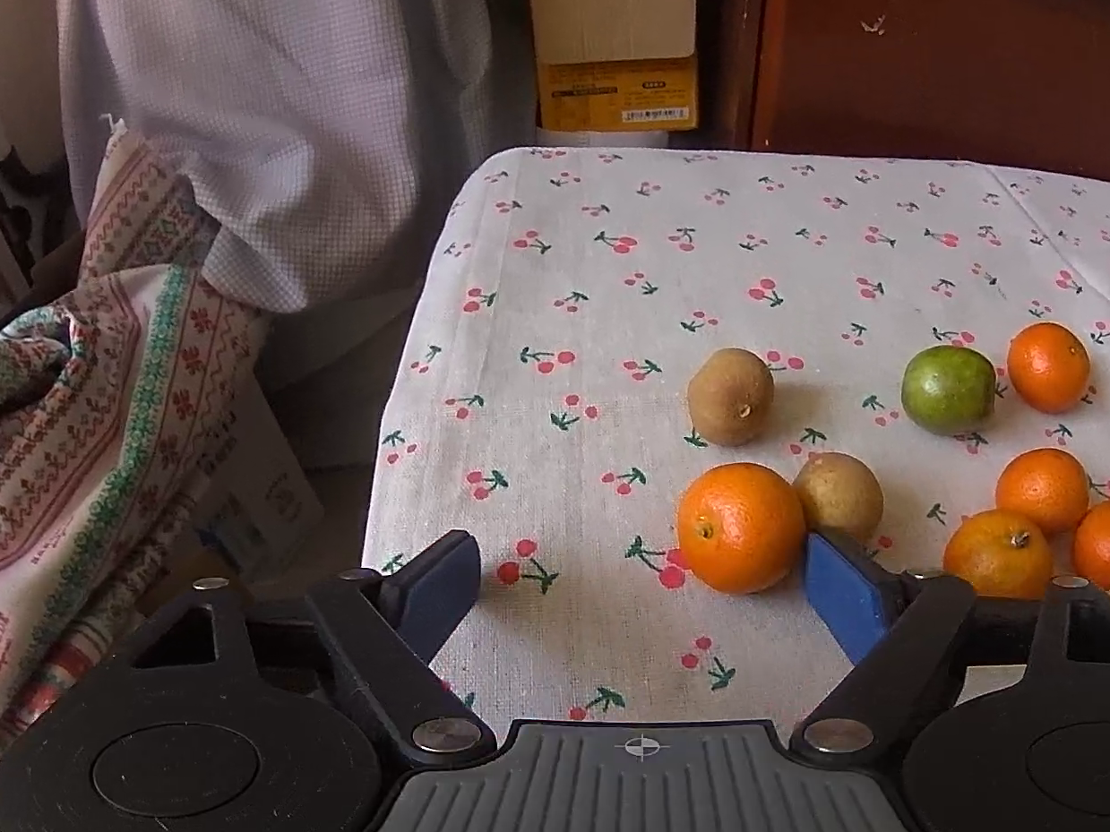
Q: Is the orange at column 740, row 518's width bigger than 0.66 inches?
A: Yes
Q: Measure the width of the brown kiwi at column 730, row 392 from the image. Give it in inches. Reply in plain English.
A: Best guess: 0.9 inches.
Q: How far does the orange at column 740, row 518 lie from the point of view of this shot, in inches? Reply in plain English.
A: Around 6.0 inches.
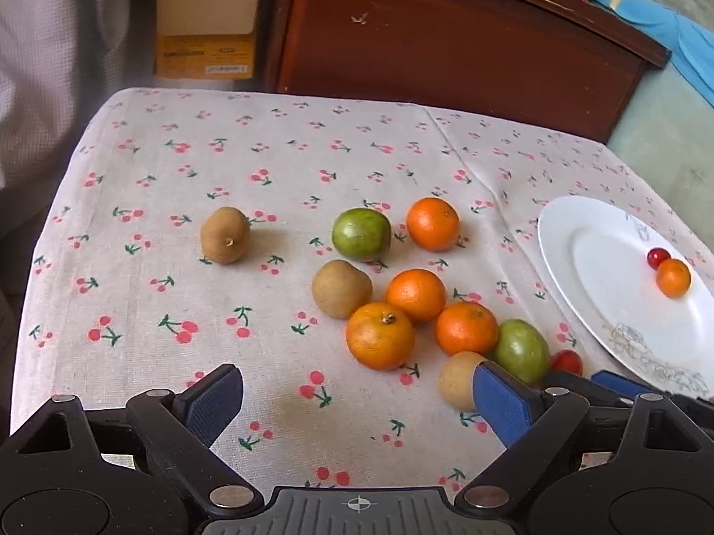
Q: How far does the green fruit at column 361, row 233 lie from the point of view of this shot, in inches? Reply in plain English.
A: Around 9.0 inches.
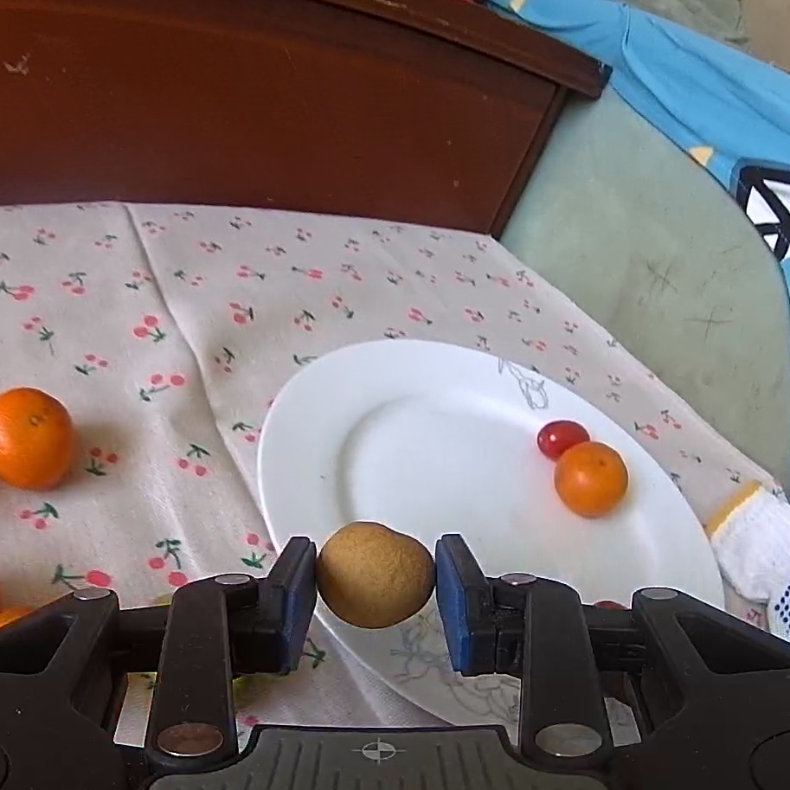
Q: How far does the brown kiwi at column 372, row 568 lie from the point of view of this shot, in inches? Reply in plain English.
A: Around 5.4 inches.
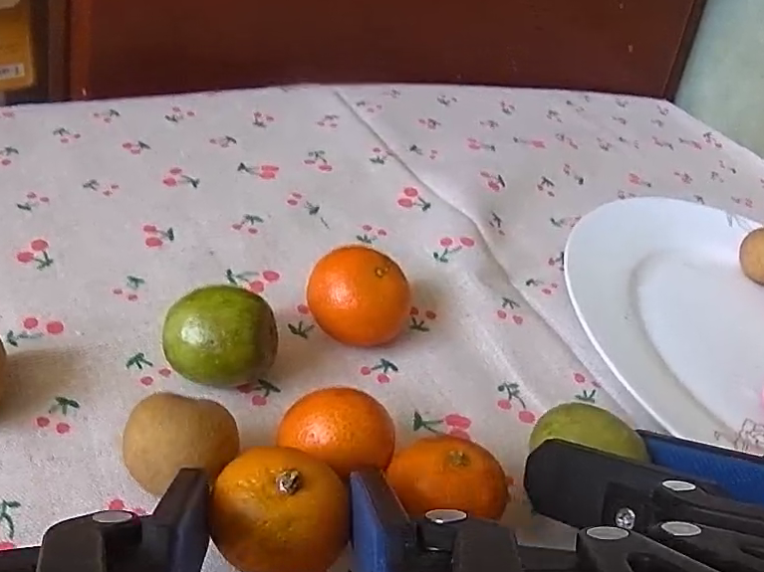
Q: How far does the green fruit at column 220, row 333 lie from the point of view of this shot, in inches? Reply in plain English.
A: Around 8.0 inches.
